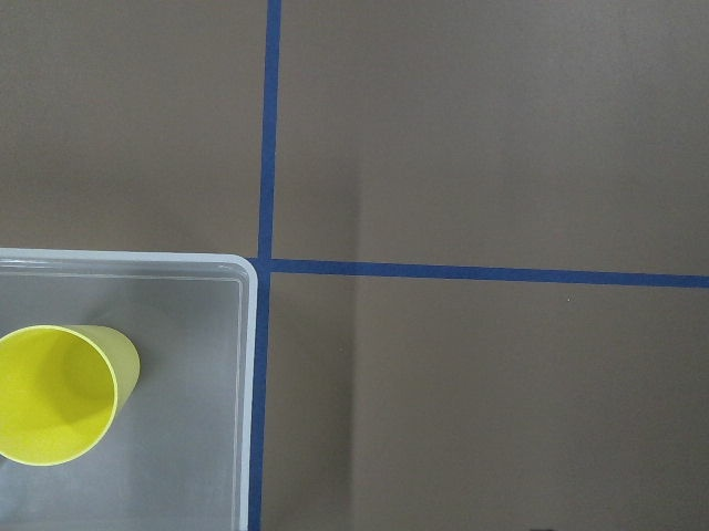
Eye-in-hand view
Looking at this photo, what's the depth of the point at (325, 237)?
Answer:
approximately 38.3 centimeters
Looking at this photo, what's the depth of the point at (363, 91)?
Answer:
approximately 38.6 centimeters
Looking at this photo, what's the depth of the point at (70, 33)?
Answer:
approximately 35.7 centimeters
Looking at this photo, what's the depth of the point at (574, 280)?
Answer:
approximately 41.0 centimeters
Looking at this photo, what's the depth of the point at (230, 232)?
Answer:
approximately 37.3 centimeters
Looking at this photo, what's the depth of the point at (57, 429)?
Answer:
approximately 31.3 centimeters
